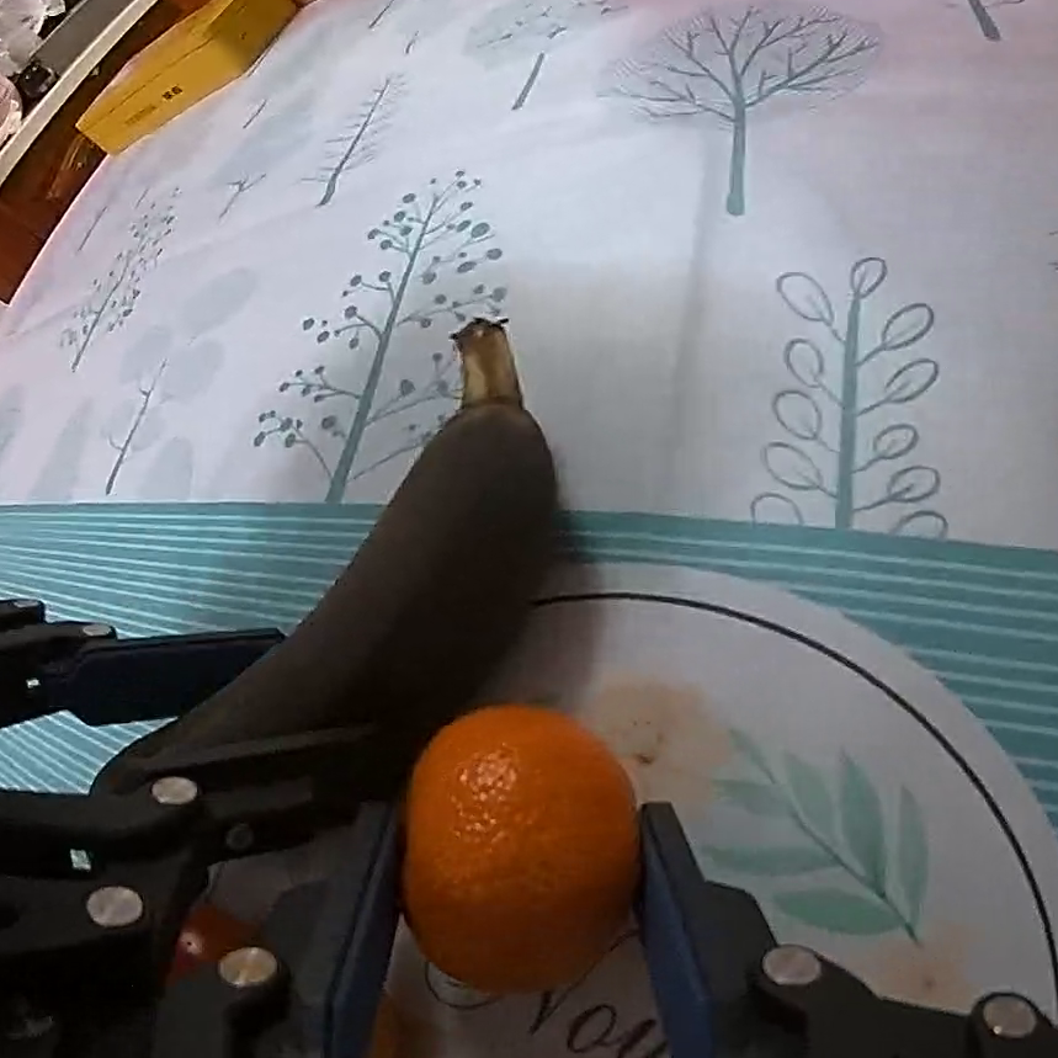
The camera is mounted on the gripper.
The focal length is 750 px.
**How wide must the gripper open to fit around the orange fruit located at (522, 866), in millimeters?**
33 mm

